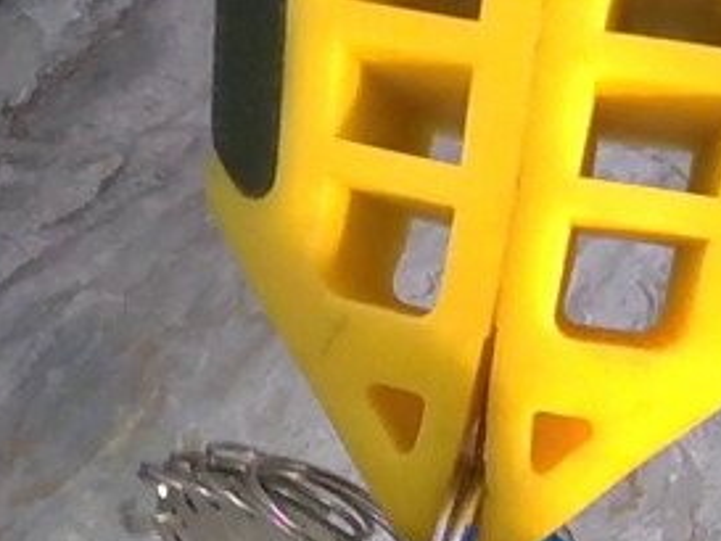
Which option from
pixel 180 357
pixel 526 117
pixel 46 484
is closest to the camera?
pixel 526 117

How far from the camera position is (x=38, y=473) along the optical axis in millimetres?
287

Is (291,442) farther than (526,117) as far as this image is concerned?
Yes

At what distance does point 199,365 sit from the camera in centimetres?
30.6

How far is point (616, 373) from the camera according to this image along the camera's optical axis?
83 mm

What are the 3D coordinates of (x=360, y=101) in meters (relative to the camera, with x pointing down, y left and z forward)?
(-0.014, 0.000, 0.087)

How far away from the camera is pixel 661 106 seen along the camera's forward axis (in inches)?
3.11

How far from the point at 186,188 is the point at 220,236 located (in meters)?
0.03

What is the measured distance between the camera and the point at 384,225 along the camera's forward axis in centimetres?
10.0

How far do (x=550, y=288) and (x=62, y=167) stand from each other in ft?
1.03

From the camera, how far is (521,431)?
8.6 cm

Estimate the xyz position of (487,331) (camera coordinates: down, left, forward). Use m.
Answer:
(0.005, -0.010, 0.084)

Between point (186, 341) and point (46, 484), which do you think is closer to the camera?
point (46, 484)

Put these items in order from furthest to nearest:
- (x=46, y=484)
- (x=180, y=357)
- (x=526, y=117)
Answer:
(x=180, y=357), (x=46, y=484), (x=526, y=117)

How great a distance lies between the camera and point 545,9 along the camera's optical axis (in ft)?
0.25

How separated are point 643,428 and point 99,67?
1.178 feet

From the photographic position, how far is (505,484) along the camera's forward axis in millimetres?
88

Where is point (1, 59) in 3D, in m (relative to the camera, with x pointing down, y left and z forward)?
(-0.086, 0.145, 0.416)

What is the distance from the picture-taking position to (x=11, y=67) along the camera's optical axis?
16.23 inches

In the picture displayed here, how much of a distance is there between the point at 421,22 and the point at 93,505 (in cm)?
23.0

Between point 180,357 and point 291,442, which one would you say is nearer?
point 291,442

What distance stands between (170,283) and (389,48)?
257 millimetres
